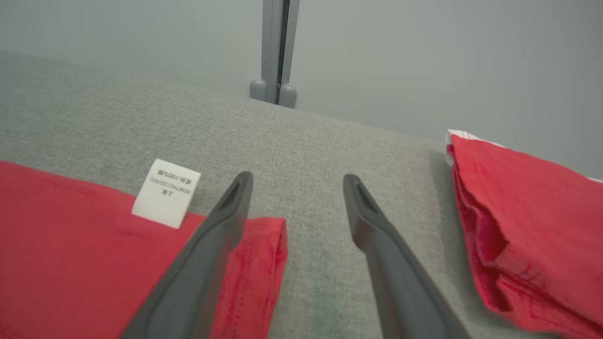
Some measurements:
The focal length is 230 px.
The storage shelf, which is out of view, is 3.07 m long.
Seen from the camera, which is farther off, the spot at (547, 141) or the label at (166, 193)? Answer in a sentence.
I'd go with the spot at (547, 141).
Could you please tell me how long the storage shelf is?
The storage shelf is 3.07 m long.
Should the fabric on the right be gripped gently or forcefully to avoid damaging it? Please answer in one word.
Gently
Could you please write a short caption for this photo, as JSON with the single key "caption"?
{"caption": "A gripper reaches over a grey textured surface with red fabric on both sides"}
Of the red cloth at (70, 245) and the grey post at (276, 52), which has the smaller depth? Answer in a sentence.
It's the red cloth.
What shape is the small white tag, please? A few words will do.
Roughly rectangular
